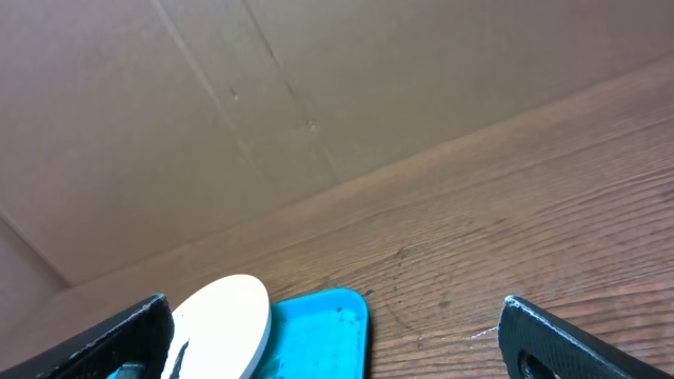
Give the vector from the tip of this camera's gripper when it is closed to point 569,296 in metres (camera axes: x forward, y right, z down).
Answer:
(0.167, 0.182, 0.049)

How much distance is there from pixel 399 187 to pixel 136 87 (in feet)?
1.686

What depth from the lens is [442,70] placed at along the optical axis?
0.541m

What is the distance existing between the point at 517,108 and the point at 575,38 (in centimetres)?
12.0

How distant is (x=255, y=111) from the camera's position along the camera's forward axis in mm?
618

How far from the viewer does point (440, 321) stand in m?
0.298

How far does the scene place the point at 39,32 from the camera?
0.606 meters

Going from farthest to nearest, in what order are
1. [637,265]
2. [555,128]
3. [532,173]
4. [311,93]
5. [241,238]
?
[241,238]
[311,93]
[555,128]
[532,173]
[637,265]

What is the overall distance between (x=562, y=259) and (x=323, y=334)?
232 millimetres

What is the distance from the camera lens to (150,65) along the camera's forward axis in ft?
1.990

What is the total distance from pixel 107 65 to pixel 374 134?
0.500 meters

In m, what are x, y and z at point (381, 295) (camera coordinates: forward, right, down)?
(0.358, 0.050, 0.112)

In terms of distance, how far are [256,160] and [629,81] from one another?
60.6 cm

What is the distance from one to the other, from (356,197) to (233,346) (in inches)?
11.63

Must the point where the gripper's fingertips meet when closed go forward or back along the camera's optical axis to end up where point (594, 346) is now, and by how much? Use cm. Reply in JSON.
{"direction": "back", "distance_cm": 3.1}

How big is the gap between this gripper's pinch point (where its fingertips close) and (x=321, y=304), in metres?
0.297

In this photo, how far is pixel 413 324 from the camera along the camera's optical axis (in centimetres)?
30.8

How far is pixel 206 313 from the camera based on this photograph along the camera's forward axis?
43.6 centimetres

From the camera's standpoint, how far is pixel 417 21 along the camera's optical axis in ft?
1.686

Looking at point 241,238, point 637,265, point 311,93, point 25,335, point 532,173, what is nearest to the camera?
point 637,265

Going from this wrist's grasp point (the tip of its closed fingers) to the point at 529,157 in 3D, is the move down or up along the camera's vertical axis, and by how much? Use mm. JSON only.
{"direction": "up", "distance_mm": 75}

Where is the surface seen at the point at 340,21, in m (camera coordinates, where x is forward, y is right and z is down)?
(0.530, 0.010, -0.260)

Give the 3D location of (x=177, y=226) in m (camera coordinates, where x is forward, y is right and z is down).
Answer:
(0.772, -0.355, 0.088)

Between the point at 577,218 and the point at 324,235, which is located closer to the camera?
the point at 577,218

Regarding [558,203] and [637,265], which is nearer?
[637,265]

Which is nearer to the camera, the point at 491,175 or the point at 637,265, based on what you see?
the point at 637,265

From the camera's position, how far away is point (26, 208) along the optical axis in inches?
32.15
